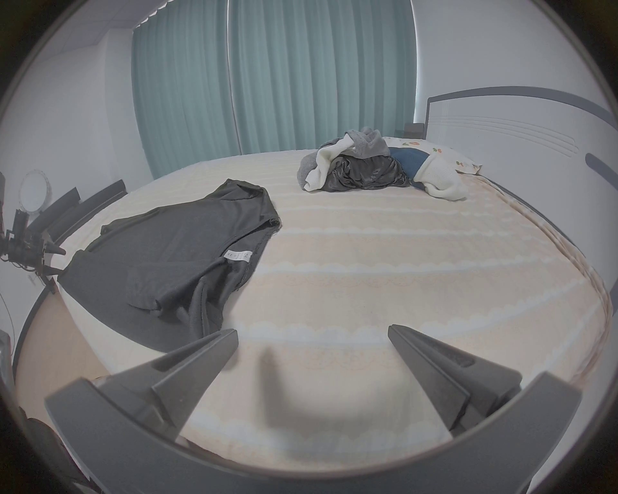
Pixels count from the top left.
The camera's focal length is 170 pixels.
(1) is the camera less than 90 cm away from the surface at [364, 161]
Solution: yes
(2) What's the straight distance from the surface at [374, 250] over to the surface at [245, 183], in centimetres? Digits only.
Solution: 31.9
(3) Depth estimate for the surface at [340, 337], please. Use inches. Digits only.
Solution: 4.7
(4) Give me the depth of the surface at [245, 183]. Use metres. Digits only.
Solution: 0.360
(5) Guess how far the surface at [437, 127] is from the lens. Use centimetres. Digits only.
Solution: 80.8
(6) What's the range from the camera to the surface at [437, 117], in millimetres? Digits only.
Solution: 794
